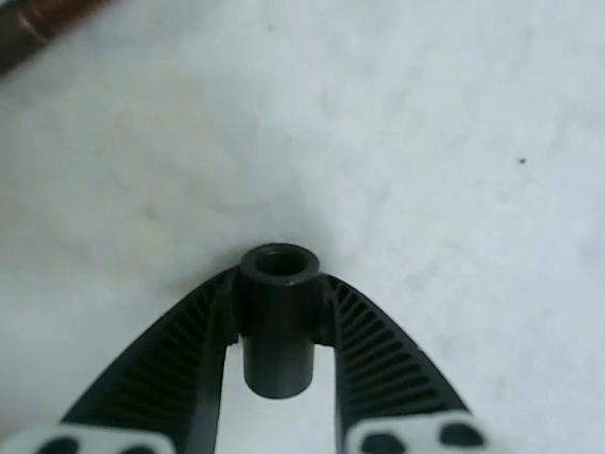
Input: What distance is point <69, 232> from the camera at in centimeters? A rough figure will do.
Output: That's 12 centimeters.
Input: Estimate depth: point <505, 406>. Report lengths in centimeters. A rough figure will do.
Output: 15 centimeters or so.
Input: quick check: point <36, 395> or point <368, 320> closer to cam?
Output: It's point <368, 320>.
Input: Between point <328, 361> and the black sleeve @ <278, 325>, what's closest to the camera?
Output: The black sleeve @ <278, 325> is in front.
